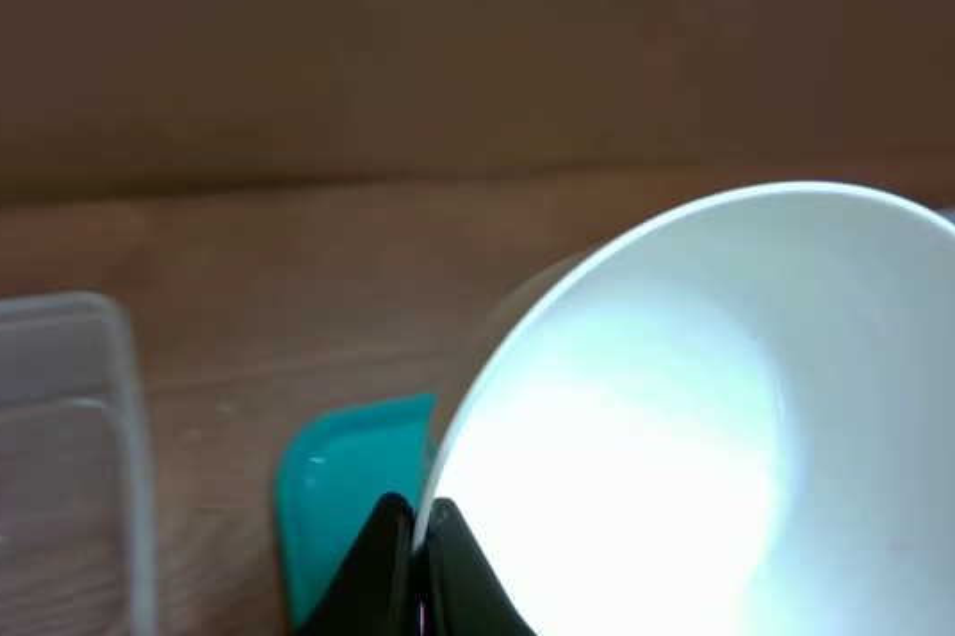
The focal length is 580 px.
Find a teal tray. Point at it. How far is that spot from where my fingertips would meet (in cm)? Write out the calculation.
Where the fingertips would meet: at (411, 521), depth ≈ 9.5 cm
Teal tray: at (350, 460), depth ≈ 38.3 cm
Forward = object depth - fingertip depth = 38.3 - 9.5 = 28.8 cm
Right of the fingertips ≈ -4.3 cm
Down from the fingertips ≈ 6.1 cm
Straight-line distance = √(forward² + right² + down²) = √(28.8² + (-4.3)² + 6.1²) = 29.8 cm
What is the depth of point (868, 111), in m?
0.611
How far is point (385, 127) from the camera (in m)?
0.455
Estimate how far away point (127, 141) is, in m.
0.403
